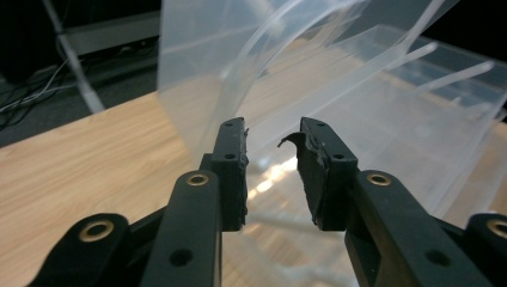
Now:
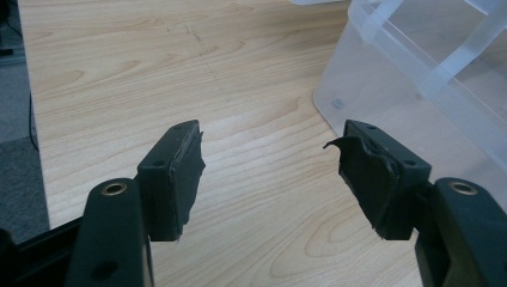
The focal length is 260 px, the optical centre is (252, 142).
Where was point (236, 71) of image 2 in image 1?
hidden
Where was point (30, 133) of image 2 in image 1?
out of view
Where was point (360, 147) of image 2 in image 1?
on the gripper
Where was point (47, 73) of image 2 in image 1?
out of view
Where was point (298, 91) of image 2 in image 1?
hidden
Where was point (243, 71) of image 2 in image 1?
hidden
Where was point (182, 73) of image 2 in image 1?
hidden
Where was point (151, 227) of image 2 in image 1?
on the gripper
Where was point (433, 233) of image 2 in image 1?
on the gripper
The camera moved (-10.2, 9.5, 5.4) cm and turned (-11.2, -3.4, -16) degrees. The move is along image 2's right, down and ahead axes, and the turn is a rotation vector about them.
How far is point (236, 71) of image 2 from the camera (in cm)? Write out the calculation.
Same point in image 1: hidden, so can't triangulate
Estimated depth ~ 27.2 cm
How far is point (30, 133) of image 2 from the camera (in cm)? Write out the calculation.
Same point in image 1: out of view, so can't triangulate
Estimated depth ~ 89.3 cm
